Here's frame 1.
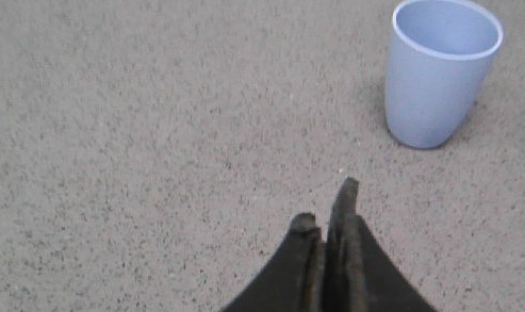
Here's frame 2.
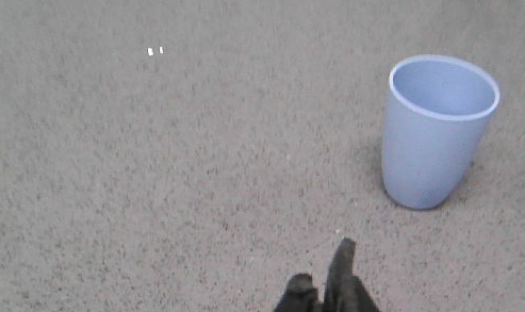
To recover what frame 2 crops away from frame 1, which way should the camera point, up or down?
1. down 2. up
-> 1
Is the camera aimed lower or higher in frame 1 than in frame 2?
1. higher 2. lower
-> 2
